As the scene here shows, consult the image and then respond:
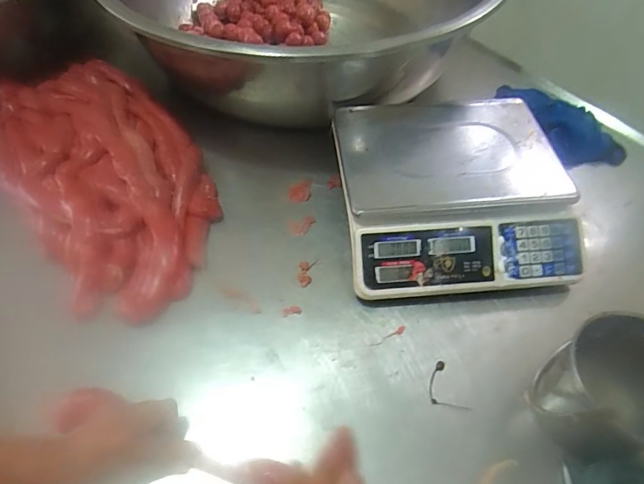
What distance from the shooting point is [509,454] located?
20.30 inches

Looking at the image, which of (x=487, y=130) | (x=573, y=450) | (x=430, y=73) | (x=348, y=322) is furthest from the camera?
(x=430, y=73)

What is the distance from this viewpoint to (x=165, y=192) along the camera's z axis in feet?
2.371

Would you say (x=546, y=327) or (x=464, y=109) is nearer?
(x=546, y=327)

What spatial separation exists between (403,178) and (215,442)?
16.82 inches

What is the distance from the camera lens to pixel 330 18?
3.414 ft

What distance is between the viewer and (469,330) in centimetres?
61.0

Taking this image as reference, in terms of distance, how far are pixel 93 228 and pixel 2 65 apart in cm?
56.0

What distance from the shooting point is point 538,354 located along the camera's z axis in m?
0.592

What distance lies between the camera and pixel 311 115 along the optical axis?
77.1 centimetres

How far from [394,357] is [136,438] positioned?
316 millimetres

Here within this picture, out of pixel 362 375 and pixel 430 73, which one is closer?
pixel 362 375

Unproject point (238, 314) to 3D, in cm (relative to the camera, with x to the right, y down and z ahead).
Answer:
(-11.5, 10.0, 62.1)

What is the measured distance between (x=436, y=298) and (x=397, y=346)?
0.310ft

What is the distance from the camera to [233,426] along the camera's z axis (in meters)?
0.542

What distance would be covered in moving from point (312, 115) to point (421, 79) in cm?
21.0

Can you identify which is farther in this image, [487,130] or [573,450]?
[487,130]

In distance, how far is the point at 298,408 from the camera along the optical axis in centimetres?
55.2

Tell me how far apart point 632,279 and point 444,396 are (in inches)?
13.93

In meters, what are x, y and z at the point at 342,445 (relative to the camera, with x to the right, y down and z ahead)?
(0.022, 0.220, 0.485)

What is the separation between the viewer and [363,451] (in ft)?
1.719

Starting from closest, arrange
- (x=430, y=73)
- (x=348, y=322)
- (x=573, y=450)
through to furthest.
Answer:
(x=573, y=450)
(x=348, y=322)
(x=430, y=73)

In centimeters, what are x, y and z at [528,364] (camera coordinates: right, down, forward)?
(27.1, 16.0, 58.6)
